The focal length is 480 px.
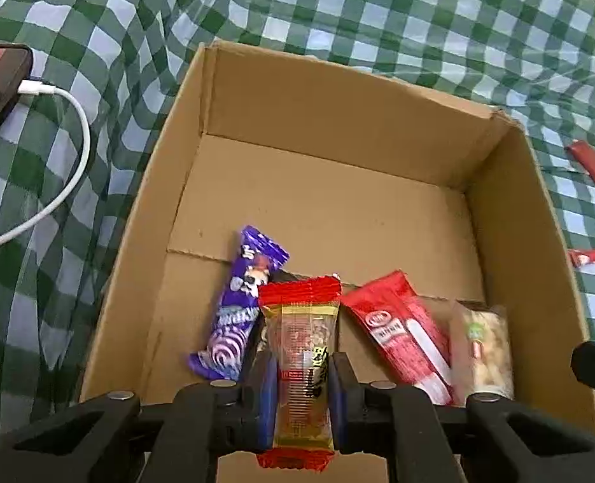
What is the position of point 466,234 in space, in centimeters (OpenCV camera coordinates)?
(15.2, -0.6, 40.8)

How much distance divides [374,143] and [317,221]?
89mm

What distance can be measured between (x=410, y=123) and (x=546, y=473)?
0.36 m

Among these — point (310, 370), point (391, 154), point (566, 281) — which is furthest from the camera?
point (391, 154)

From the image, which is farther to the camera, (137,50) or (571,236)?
(571,236)

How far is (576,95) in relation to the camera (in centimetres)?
59.5

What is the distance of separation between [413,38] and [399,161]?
0.859 ft

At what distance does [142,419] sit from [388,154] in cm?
36.5

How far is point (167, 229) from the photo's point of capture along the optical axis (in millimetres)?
327

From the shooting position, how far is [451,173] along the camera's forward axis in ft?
1.39

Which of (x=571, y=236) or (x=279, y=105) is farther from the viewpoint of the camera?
(x=571, y=236)

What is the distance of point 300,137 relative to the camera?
1.342 ft

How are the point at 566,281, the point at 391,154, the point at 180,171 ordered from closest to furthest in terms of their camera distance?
the point at 566,281 → the point at 180,171 → the point at 391,154

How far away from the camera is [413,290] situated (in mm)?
359

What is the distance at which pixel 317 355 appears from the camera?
14.7 cm

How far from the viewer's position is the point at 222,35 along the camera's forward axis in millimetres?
530

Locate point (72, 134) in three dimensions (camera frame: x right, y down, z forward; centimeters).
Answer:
(-15.1, -7.2, 28.7)

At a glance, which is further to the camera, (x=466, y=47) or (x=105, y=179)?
(x=466, y=47)

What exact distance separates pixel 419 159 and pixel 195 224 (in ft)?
0.68

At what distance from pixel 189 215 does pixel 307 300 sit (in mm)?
219

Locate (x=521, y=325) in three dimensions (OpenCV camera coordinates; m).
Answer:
(0.164, 0.062, 0.316)

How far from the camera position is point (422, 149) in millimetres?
406

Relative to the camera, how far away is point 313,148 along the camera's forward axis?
41.8 centimetres
